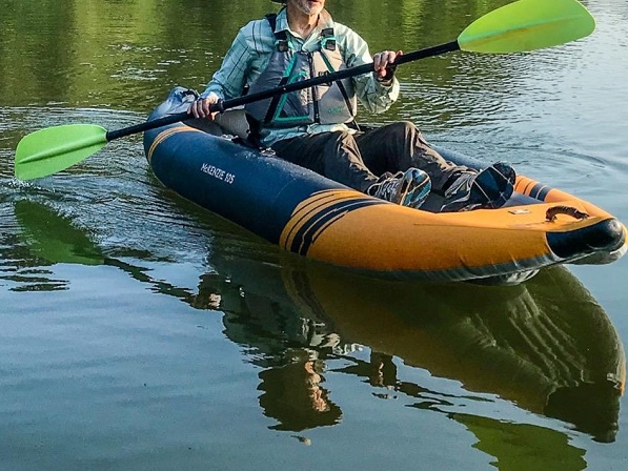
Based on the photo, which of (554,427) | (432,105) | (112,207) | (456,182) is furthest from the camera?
(432,105)

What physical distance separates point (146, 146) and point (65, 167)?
602mm

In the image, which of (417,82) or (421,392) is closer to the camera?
(421,392)

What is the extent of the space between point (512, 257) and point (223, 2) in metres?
12.0

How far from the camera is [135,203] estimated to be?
5.34m

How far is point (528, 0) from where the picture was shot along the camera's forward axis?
14.6ft

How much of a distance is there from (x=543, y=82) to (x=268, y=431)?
22.1 ft

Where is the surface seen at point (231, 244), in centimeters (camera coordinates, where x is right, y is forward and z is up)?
(-35, 469, -4)

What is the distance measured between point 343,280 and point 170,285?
26.0 inches

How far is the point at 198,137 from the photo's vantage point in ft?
17.4

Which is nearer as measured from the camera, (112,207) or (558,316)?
(558,316)

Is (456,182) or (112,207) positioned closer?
(456,182)

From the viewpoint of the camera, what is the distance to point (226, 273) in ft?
14.1

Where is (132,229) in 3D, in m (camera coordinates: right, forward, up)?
(-0.82, 4.87, 0.03)

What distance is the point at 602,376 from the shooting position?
3.31 meters

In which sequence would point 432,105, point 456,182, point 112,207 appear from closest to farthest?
point 456,182 < point 112,207 < point 432,105

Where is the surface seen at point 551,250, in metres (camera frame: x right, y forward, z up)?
(0.75, 3.41, -0.05)

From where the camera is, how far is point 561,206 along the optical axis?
3643 mm

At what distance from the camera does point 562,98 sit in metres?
8.32

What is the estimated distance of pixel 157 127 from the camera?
17.5ft

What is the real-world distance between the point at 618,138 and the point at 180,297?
385cm

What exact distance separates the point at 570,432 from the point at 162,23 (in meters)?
10.2

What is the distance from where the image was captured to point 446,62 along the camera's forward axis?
10.0 metres
